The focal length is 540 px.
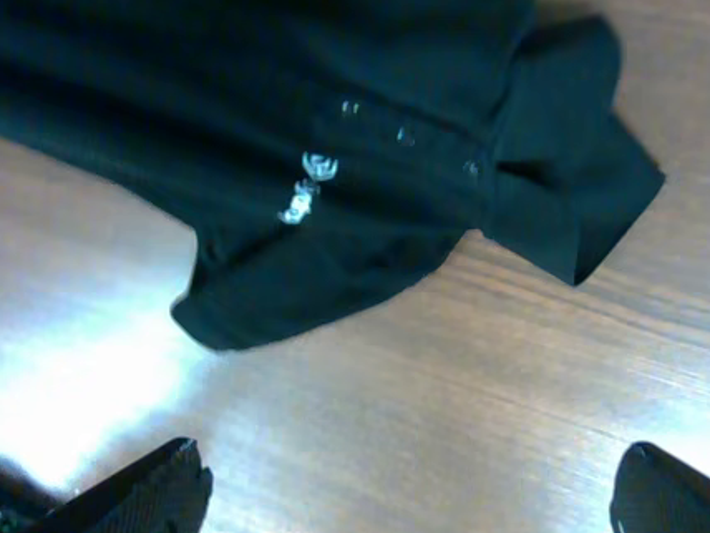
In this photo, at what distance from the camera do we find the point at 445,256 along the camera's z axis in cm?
35.3

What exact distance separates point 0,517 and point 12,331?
0.560 ft

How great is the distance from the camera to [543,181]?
313mm

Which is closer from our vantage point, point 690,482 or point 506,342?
point 690,482

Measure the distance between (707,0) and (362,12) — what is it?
200 mm

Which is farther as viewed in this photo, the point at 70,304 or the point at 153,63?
the point at 70,304

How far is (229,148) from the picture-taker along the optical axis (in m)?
0.35

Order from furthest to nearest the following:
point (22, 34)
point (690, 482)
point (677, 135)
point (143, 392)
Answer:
point (143, 392) > point (22, 34) > point (677, 135) > point (690, 482)

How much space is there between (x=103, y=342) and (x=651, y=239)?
0.45 m

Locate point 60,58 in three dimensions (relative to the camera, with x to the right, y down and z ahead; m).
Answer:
(-0.177, -0.126, 0.344)

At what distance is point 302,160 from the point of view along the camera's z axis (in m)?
0.35

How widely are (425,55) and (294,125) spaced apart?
0.09 meters

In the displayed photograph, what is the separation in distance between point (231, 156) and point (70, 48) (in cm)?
11.3

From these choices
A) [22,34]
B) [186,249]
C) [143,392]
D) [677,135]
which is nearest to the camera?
[677,135]

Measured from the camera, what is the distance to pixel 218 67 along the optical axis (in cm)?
35.6

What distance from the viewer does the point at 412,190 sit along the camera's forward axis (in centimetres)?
34.0

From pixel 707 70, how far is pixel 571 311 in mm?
158

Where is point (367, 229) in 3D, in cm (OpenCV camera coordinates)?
(0.9, -2.4, 35.0)

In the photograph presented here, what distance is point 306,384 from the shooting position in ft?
1.35

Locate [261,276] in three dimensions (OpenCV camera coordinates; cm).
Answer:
(-6.6, 0.7, 39.8)

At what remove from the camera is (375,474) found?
395 millimetres

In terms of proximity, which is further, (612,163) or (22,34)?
(22,34)

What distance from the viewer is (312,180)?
35.1cm
